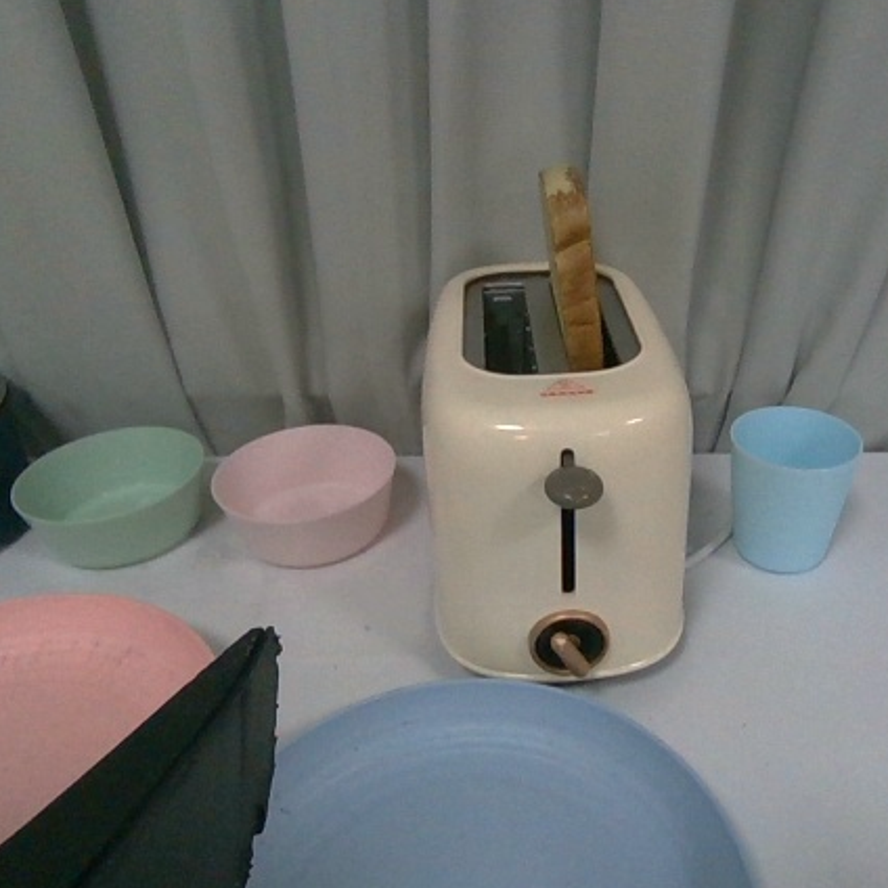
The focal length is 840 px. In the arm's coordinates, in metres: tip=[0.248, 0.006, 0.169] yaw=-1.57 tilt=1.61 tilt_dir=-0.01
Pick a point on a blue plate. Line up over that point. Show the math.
Blue plate: pixel (476, 813)
Where the gripper would land: below the picture
Offset right in the picture ~ -0.033 m
Offset up in the picture ~ 0.171 m
Picture right, in the arm's axes = (cos(yaw), sin(yaw)) = (cos(-1.57), sin(-1.57)) = (0.001, -1.000)
Picture up, in the arm's axes = (-sin(yaw), cos(yaw)) = (1.000, 0.001)
Move = offset right * picture right + offset up * picture up = -0.033 * (0.001, -1.000) + 0.171 * (1.000, 0.001) = (0.171, 0.033) m
Target = tip + move = (0.248, 0.006) + (0.171, 0.033) = (0.419, 0.039) m
Length of the move = sqrt(0.171**2 + 0.033**2) = 0.174 m
Already lined up (within 0.02 m)? 0.174 >= 0.02, so no
